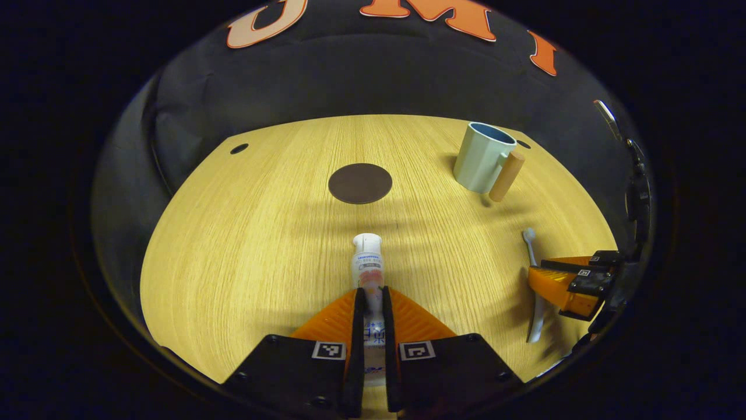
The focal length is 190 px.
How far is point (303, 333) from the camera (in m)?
0.079
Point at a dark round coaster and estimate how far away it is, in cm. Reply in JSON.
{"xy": [361, 181], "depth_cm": 28.1}
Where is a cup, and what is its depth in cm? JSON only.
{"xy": [488, 144], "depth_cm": 20.1}
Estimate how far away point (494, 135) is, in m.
0.232
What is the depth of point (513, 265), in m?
0.183
